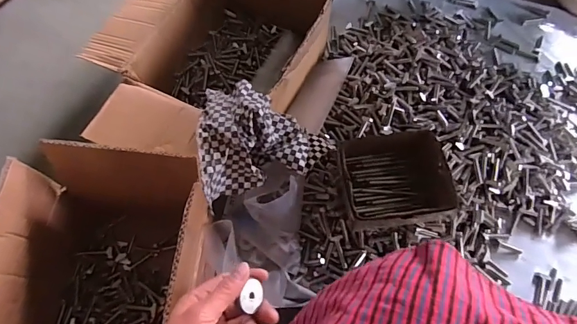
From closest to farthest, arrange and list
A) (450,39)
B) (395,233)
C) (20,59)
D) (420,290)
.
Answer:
1. (420,290)
2. (395,233)
3. (450,39)
4. (20,59)

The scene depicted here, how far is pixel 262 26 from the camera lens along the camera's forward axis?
839mm

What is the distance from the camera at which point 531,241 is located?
0.751 m

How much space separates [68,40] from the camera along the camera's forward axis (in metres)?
0.974

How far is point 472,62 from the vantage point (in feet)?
2.686

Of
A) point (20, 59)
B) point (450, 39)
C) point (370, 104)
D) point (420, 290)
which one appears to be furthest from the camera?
point (20, 59)

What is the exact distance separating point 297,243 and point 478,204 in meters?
0.338

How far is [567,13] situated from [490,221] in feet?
2.053

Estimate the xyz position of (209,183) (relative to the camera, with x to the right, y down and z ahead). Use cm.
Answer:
(-11.6, 3.1, 57.2)

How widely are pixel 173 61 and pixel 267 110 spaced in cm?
27.4

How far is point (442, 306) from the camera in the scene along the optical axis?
1.158 feet

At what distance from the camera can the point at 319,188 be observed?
0.698 metres

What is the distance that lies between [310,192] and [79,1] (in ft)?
2.562

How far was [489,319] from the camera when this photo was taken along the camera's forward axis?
353 millimetres

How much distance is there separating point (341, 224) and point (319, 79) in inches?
11.86

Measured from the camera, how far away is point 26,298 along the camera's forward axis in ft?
1.753

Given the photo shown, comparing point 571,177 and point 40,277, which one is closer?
point 40,277

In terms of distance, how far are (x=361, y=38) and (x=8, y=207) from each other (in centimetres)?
71.7

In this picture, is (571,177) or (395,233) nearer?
(395,233)

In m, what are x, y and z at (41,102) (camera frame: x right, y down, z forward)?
(-0.635, -0.154, 0.972)

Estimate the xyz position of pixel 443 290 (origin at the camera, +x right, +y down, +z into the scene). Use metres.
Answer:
(0.136, 0.112, 0.361)

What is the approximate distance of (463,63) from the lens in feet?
2.646

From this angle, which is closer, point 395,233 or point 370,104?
point 395,233
